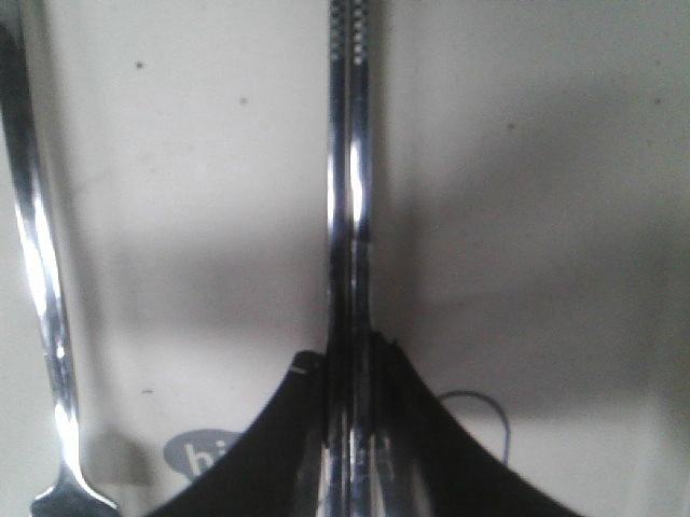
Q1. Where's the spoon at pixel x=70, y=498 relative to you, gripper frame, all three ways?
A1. 6.9 centimeters left, 3.3 centimeters down and 0.3 centimeters forward from the fingertips.

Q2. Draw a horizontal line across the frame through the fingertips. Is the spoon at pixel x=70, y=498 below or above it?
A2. In the frame, the spoon at pixel x=70, y=498 is below the fingertips.

